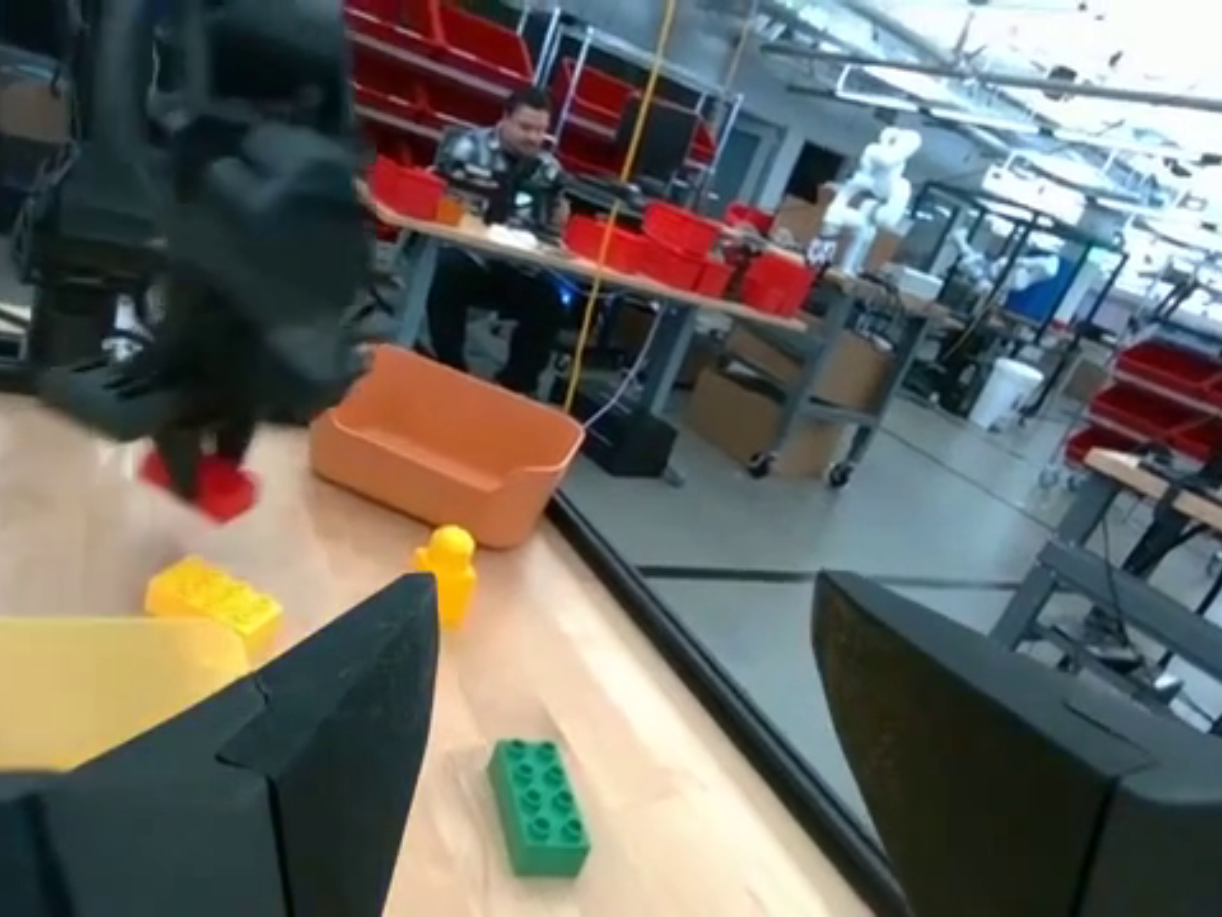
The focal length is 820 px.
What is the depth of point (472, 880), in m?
0.344
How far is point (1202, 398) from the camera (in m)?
4.627
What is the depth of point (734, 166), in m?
5.160
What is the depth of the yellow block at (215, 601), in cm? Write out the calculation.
Actual size: about 6.6 cm
Edge pixels: (154, 579), (276, 624)
Apparent size = sqrt((276 - 154)^2 + (624 - 579)^2) = 130 px
Depth = focal length * actual size / apparent size = 820 * 6.6 / 130 = 41.6 cm
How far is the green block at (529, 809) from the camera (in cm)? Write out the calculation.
Actual size: about 3.3 cm
Edge pixels: (501, 817), (573, 799)
Apparent size = sqrt((573 - 501)^2 + (817 - 799)^2) = 74 px
Depth = focal length * actual size / apparent size = 820 * 3.3 / 74 = 36.6 cm
